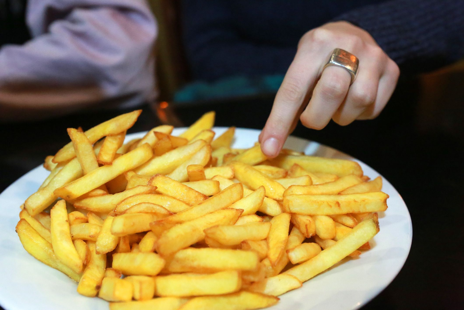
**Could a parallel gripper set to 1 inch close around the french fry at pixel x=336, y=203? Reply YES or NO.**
YES

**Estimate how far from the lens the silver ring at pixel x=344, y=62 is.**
The camera is separated from the silver ring at pixel x=344, y=62 by 13.9 inches.

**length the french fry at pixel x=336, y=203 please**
Measured along its longest side, the french fry at pixel x=336, y=203 is about 2.6 inches.

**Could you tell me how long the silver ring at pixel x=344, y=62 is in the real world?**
In the real world, the longest dimension of the silver ring at pixel x=344, y=62 is about 0.9 inches.

